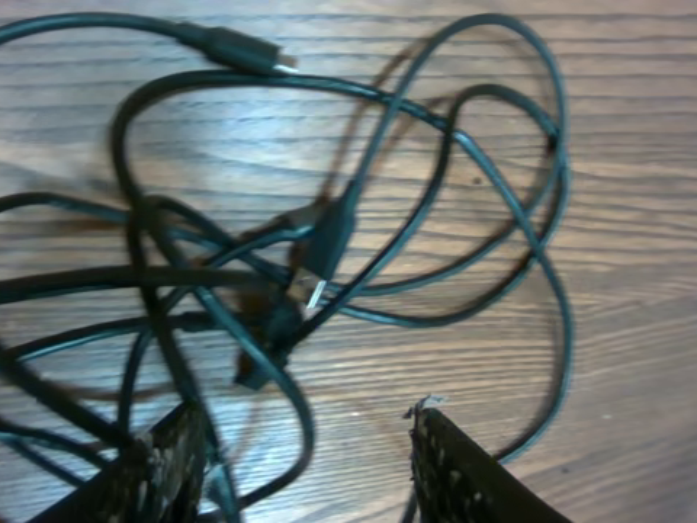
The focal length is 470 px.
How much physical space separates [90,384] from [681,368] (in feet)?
1.050

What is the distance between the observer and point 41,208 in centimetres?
15.6

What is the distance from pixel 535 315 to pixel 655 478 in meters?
0.159

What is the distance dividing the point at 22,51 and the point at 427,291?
0.179m

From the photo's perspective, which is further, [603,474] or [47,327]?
[603,474]

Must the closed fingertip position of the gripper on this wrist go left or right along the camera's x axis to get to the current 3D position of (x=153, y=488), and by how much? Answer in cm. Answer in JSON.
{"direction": "left", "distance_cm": 2.0}

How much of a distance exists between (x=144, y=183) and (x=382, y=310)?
0.112 metres

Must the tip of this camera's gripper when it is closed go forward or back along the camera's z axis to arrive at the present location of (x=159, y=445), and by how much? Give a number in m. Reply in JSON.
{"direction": "back", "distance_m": 0.024}

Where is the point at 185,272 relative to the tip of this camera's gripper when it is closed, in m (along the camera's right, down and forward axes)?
(-0.047, -0.030, 0.060)

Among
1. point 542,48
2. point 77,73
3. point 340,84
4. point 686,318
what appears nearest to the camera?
point 77,73

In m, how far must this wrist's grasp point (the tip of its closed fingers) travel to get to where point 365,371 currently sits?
0.123

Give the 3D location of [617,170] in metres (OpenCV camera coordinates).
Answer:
(0.133, -0.045, 0.242)

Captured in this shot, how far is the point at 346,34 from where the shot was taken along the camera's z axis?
0.181m

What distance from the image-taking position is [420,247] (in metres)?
0.212

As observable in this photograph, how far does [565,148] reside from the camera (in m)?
0.226

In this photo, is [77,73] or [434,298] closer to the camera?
[77,73]

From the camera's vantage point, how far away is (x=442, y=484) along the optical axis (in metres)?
0.078

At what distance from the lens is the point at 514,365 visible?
24.6 centimetres

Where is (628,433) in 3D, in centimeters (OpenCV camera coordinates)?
(16.5, 10.2, 28.8)

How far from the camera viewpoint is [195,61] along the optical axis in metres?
0.164

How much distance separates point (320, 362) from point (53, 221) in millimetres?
119

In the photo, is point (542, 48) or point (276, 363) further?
point (542, 48)

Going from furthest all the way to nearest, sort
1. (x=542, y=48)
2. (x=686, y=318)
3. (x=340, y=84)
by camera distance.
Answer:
(x=686, y=318), (x=542, y=48), (x=340, y=84)

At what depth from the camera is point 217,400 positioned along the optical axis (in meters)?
0.193

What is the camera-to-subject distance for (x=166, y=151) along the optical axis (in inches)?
6.56

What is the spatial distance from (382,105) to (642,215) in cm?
15.8

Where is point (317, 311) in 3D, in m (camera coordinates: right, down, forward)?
(-0.013, 0.021, 0.198)
